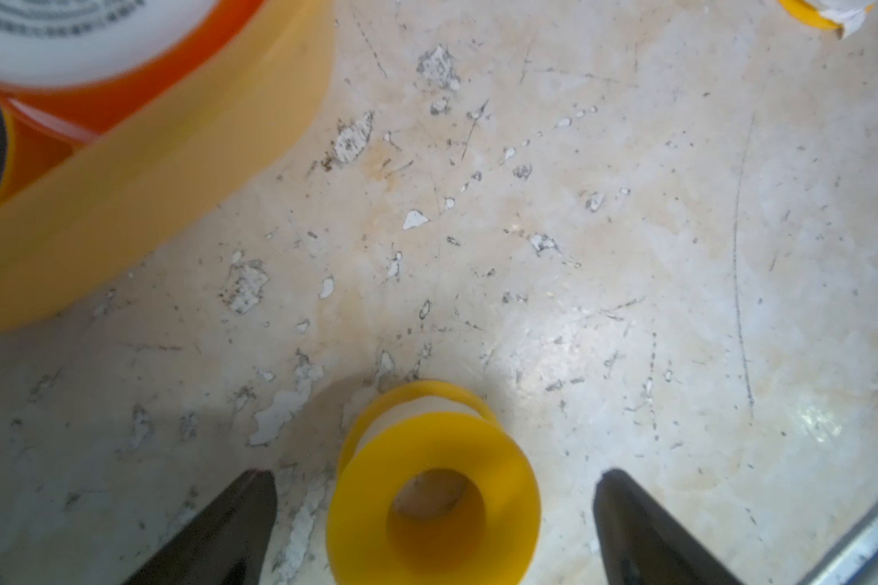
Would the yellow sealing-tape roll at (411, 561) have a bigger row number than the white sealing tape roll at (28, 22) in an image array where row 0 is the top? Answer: yes
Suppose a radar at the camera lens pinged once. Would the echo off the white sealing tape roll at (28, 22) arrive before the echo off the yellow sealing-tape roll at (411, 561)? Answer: yes
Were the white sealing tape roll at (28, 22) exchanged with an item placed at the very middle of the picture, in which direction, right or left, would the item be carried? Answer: left
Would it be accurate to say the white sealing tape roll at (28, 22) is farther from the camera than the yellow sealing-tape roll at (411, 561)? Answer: no
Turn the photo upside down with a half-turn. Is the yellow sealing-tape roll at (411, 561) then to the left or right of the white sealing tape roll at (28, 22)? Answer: left
